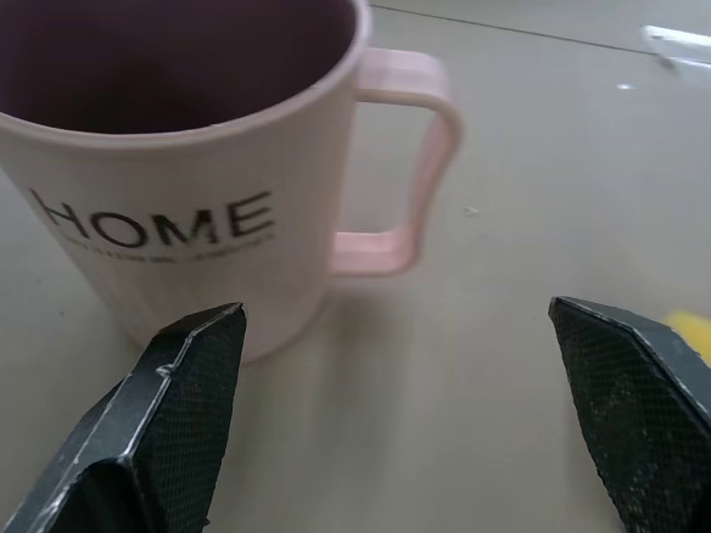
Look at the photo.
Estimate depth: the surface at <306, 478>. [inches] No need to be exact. 5
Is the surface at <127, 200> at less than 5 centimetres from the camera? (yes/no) no
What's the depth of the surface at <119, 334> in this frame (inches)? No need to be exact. 6
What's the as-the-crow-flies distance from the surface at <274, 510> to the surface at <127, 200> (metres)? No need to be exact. 0.09
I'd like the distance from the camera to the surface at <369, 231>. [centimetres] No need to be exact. 17
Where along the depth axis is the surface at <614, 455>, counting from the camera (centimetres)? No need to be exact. 8
